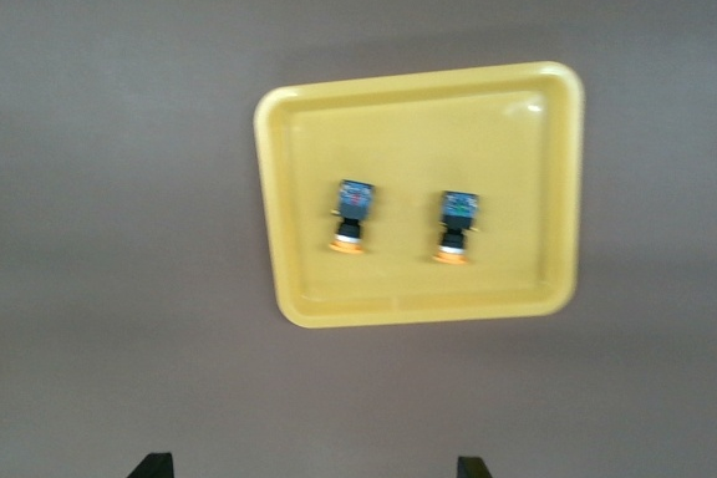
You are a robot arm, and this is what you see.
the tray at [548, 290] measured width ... 13.3in.
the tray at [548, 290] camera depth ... 21.5in.
